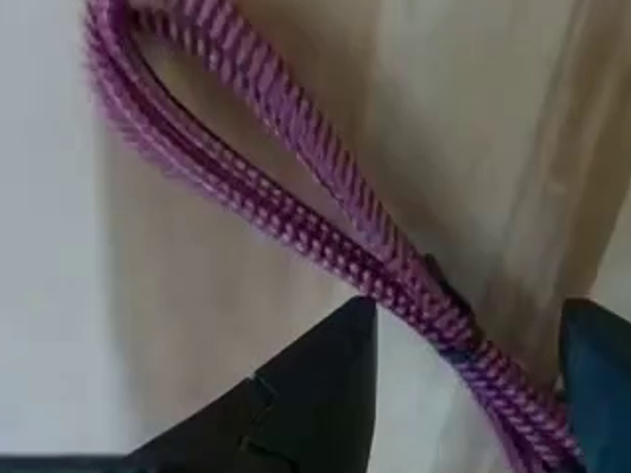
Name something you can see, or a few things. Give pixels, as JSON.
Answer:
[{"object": "magenta braided cable", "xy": [293, 212]}]

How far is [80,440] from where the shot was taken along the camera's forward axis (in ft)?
0.49

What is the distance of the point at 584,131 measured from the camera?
0.09 meters

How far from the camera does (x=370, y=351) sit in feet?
0.31

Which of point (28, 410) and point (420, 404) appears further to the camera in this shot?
point (28, 410)

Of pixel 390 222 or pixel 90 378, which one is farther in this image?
pixel 90 378

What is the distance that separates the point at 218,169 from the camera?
105 mm

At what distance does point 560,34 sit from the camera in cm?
8.6

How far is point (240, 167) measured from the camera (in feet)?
0.35

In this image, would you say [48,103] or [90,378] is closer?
[48,103]

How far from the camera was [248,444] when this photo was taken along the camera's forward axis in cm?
6.3

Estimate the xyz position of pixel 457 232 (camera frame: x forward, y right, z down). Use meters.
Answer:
(0.104, 0.024, -0.001)

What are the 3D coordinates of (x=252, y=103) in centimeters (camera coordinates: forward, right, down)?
(9.9, -0.9, -2.0)

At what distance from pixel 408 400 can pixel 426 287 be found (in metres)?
0.03

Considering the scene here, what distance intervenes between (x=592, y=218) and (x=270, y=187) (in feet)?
0.17

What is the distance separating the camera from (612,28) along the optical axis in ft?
0.28

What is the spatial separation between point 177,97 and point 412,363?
6.2cm

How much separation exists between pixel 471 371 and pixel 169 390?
0.06 metres
